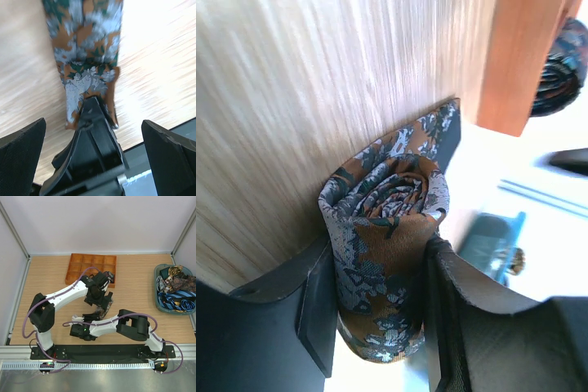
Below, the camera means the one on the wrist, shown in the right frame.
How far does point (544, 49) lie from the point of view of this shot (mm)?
256

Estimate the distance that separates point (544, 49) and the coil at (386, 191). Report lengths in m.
0.202

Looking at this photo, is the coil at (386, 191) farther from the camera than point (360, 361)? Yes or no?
no

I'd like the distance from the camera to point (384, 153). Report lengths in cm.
16.0

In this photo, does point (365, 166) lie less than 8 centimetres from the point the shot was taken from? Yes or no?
no

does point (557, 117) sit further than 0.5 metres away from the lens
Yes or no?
yes

